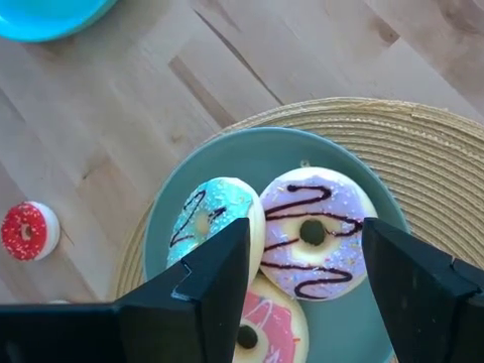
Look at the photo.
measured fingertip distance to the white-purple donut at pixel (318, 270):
9.6 cm
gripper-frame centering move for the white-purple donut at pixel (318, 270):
right 1.1 cm, down 6.4 cm
